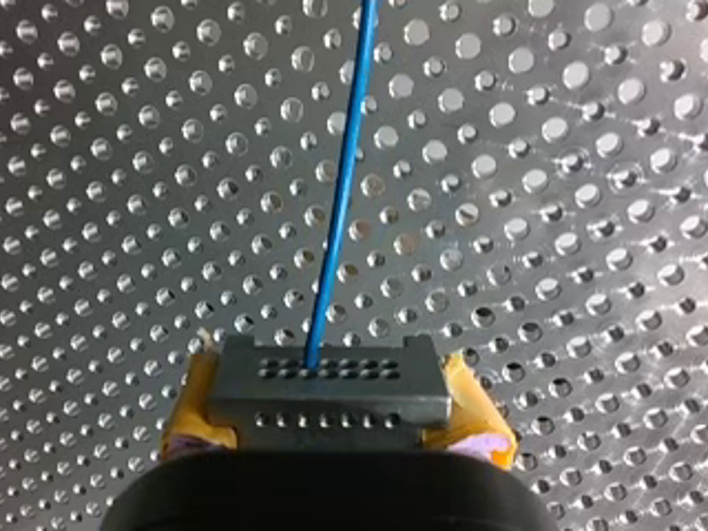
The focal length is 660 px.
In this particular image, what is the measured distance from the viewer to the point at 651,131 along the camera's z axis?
252 millimetres

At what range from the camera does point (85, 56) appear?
10.99 inches

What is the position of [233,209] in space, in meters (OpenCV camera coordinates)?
(-0.053, -0.025, 0.289)

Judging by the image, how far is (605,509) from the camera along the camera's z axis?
0.997 ft

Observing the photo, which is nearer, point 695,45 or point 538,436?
point 695,45

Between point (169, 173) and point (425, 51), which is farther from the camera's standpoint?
point (169, 173)

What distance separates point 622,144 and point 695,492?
15.5cm

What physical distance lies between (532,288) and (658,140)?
71mm

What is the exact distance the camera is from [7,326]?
332mm

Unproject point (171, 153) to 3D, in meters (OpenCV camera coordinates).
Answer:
(-0.079, -0.049, 0.287)

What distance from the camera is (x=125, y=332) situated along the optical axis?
0.32 meters

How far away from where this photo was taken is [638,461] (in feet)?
0.97

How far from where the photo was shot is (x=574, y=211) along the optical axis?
26.4 cm

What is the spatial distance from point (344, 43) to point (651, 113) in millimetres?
116

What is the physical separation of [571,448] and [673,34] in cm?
17.1

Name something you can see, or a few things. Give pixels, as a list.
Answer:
- blue cable [341, 189]
- dark grey connector [330, 388]

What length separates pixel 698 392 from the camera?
0.28m

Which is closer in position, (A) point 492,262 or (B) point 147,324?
(A) point 492,262
